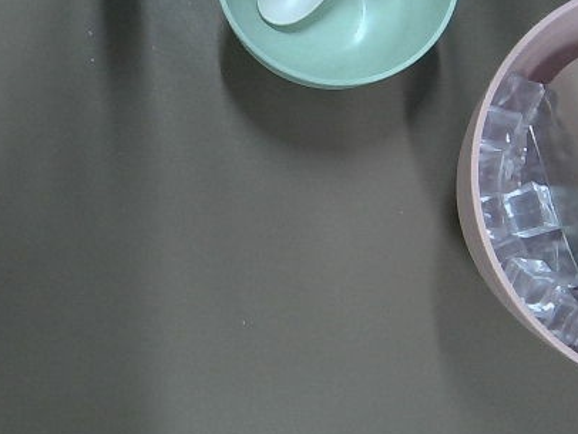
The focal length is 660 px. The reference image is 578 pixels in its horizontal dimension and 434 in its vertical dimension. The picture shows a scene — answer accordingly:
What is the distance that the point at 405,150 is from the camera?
1.344 ft

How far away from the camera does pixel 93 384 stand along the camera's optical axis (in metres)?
0.373

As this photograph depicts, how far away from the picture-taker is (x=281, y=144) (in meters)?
0.401

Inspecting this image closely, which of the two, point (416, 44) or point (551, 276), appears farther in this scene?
point (416, 44)

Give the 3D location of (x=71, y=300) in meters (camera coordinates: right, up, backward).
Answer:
(-0.127, -0.049, -0.377)

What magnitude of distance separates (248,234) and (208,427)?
0.114 meters

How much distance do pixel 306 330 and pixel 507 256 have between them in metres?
0.119

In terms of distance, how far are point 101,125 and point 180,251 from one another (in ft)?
0.295

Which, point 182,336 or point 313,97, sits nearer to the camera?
point 182,336

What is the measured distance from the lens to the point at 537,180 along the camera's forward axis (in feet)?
1.190

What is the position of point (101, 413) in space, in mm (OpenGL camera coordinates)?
(-107, -113, -371)

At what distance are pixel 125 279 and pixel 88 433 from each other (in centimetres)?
9.0

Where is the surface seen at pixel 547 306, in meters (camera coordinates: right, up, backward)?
(0.129, -0.045, -0.342)

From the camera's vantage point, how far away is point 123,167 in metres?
0.389

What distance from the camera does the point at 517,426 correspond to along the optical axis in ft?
1.302

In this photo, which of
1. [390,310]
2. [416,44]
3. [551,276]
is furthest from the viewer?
[390,310]

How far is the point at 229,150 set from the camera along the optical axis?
397mm

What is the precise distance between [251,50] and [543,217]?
17.6 centimetres

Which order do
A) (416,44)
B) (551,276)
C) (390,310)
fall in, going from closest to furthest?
(551,276)
(416,44)
(390,310)

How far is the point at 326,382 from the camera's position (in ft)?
1.272

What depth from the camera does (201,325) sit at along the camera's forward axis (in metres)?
0.383

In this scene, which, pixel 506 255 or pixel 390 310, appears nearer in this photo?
pixel 506 255
